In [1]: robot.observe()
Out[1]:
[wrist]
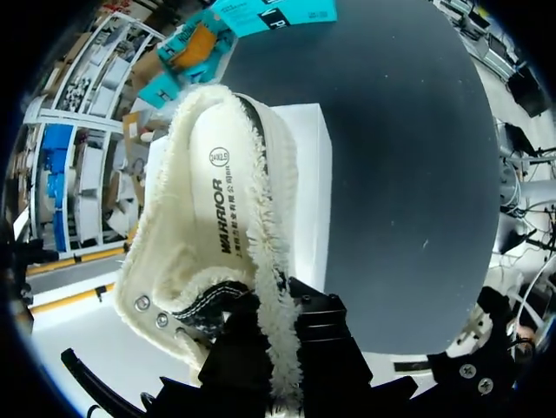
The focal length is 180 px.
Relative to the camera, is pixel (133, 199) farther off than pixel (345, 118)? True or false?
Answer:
true
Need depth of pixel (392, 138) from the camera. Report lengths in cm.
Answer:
25.5 cm
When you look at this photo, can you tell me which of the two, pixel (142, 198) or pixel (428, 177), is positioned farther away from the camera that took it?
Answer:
pixel (142, 198)
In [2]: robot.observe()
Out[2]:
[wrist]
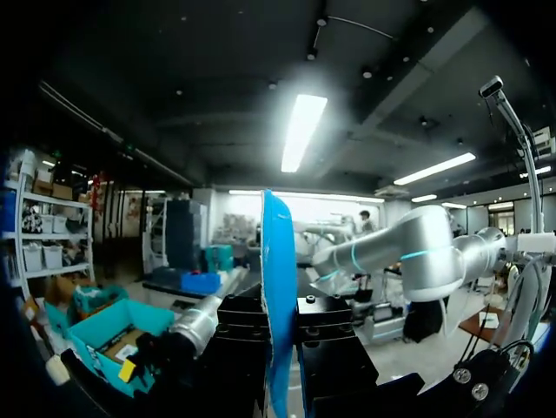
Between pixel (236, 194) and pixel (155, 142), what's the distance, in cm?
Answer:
268.4 cm
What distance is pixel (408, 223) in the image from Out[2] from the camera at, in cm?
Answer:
28.1 cm
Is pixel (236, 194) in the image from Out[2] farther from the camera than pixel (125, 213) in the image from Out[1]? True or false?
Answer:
true
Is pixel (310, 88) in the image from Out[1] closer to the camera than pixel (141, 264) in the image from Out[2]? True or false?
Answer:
true
